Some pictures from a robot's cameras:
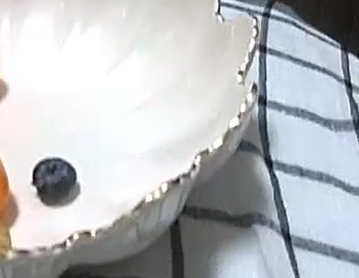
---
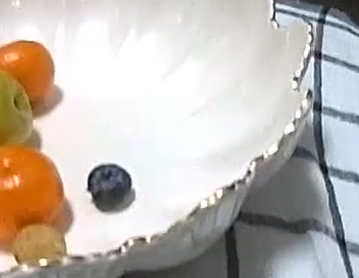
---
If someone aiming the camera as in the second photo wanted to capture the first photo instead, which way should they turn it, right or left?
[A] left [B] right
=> [B] right
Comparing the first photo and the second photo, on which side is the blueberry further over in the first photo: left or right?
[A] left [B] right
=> [A] left
